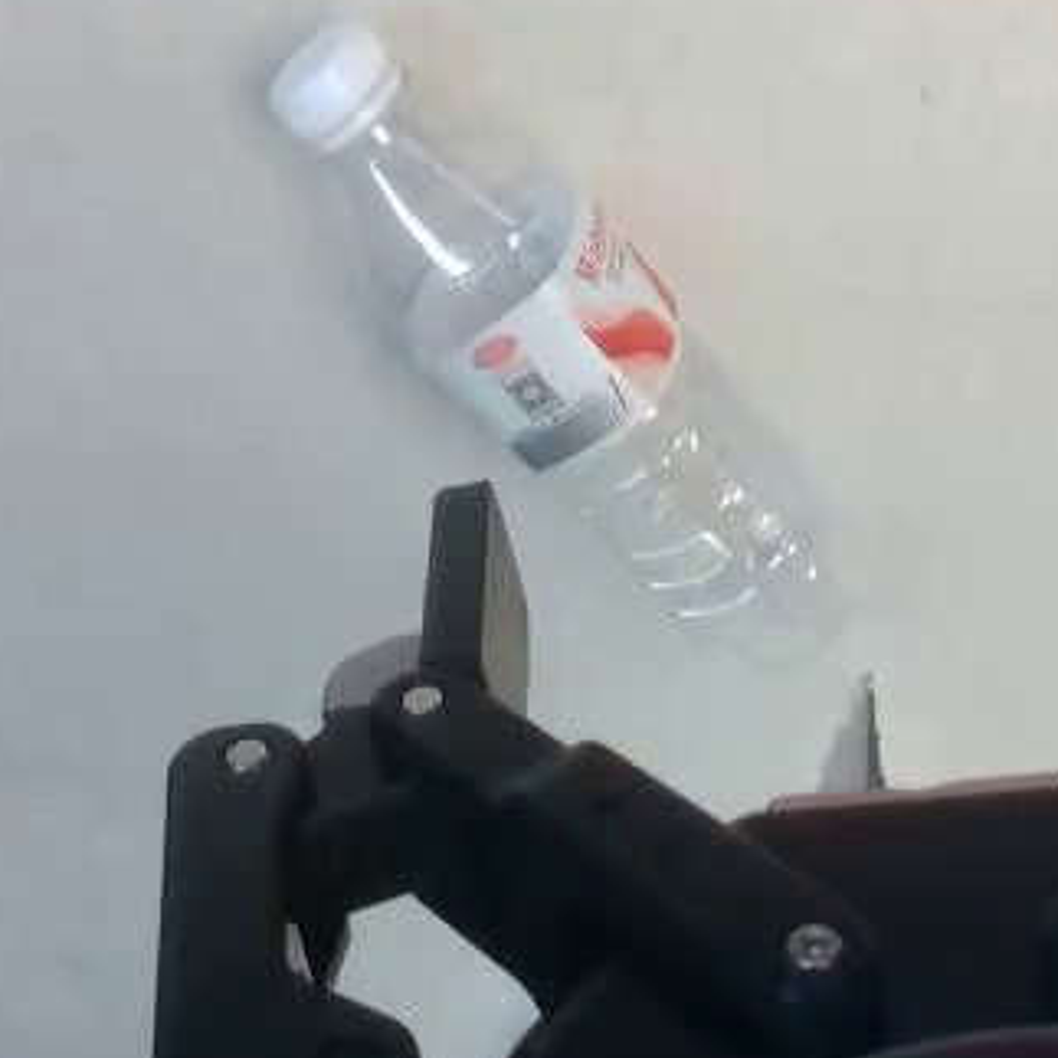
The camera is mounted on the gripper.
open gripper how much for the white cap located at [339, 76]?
Roughly 3.2 cm.
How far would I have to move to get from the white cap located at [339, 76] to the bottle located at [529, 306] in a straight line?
Roughly 7.3 cm.
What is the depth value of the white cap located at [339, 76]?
Roughly 50.1 cm.
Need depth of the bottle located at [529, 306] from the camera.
Roughly 52.4 cm.
